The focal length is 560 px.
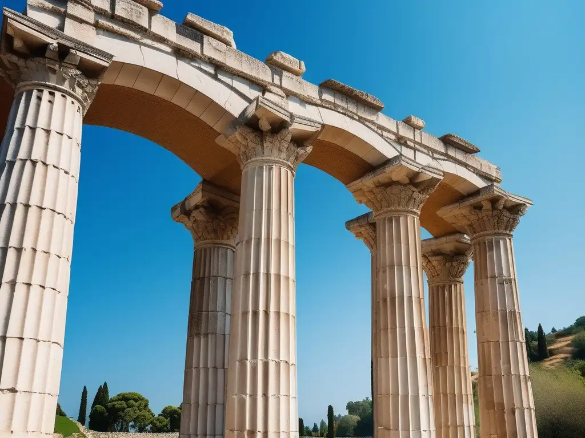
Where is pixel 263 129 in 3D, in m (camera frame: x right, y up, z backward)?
(-1.07, 3.27, -20.50)

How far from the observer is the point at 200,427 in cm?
2311

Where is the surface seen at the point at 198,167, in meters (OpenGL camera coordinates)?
(-4.29, 2.33, -25.77)

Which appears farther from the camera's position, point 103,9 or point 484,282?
point 484,282

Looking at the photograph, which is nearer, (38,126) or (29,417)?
(29,417)

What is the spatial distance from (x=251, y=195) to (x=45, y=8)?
8.83 m

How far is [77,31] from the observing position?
1792 centimetres

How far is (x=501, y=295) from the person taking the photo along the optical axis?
27641mm

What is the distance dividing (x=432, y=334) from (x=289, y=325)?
16.5 meters

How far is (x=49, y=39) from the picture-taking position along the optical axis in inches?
648

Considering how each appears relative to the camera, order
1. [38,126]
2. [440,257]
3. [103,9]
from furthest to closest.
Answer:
[440,257], [103,9], [38,126]

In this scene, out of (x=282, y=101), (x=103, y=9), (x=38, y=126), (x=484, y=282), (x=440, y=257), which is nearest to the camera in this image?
(x=38, y=126)

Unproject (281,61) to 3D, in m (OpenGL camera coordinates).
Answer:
(-0.45, 6.41, -23.00)

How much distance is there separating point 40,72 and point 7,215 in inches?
182

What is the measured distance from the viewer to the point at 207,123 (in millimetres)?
21703

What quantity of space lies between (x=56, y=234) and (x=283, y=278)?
7312mm

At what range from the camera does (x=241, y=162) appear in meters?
21.2

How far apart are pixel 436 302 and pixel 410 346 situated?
37.4 ft

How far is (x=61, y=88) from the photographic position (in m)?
16.5

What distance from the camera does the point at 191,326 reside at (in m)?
25.5

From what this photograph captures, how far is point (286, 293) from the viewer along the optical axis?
61.6ft

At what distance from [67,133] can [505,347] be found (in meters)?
21.3

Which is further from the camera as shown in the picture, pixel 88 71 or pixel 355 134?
pixel 355 134
